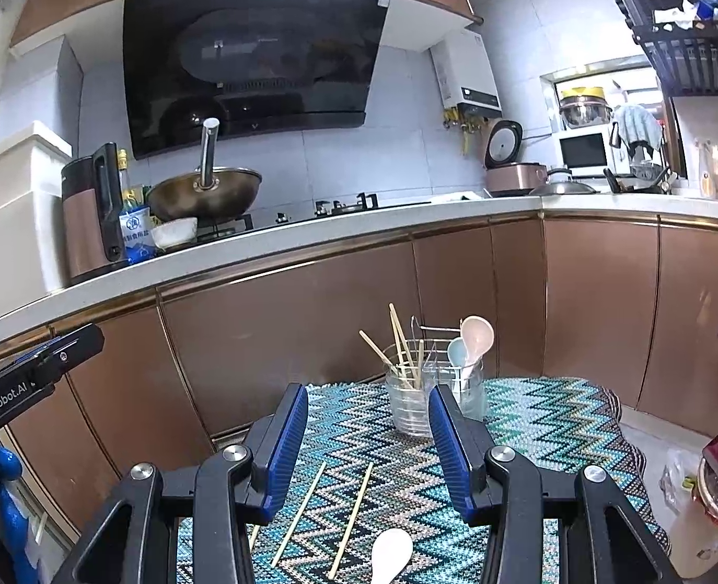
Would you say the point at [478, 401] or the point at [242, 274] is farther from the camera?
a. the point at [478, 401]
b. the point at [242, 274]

b

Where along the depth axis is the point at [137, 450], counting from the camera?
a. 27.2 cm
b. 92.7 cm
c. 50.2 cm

c

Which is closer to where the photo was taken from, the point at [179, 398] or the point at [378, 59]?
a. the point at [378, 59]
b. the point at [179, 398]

b

